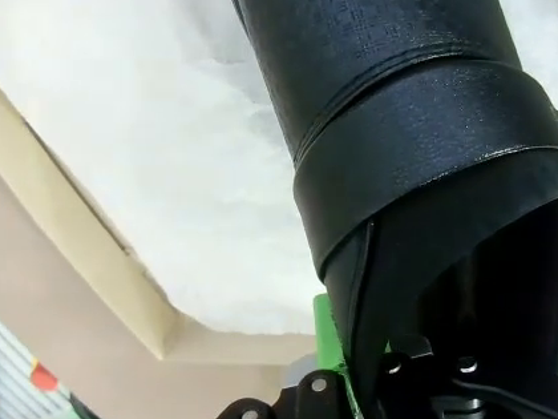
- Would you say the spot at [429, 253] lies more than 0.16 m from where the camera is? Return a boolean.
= False
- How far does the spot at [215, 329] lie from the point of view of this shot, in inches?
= 15.5
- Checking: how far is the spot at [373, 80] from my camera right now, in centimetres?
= 9.4
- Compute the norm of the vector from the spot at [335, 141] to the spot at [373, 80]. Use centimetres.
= 1.5
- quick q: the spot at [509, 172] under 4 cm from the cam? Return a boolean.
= False
